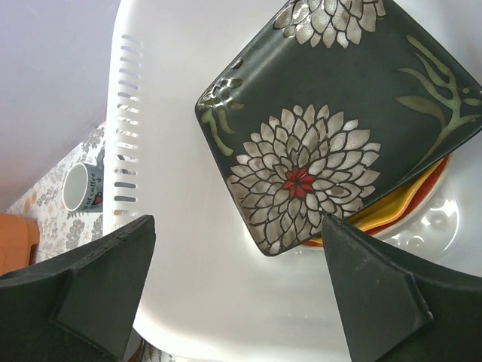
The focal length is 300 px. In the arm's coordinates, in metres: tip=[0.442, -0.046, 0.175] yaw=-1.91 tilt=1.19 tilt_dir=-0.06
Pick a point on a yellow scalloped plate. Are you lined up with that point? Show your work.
Yellow scalloped plate: pixel (390, 207)
Going straight down, the gripper lands at: (316, 233)
Offset right in the image ≈ 0.053 m
Offset up in the image ≈ 0.017 m
Image right, in the arm's axes = (cos(yaw), sin(yaw)) = (cos(-1.91), sin(-1.91)) = (-0.333, -0.943)
Image up, in the arm's axes = (-sin(yaw), cos(yaw)) = (0.943, -0.333)
Move = offset right × image right + offset up × image up = 0.053 × (-0.333, -0.943) + 0.017 × (0.943, -0.333) = (-0.002, -0.056) m
Target = tip + move = (0.442, -0.046) + (-0.002, -0.056) = (0.440, -0.102) m
Distance to move = √((-0.002)² + (-0.056)²) = 0.056 m
Lined up (within 0.02 m)? 0.056 ≥ 0.02, so no
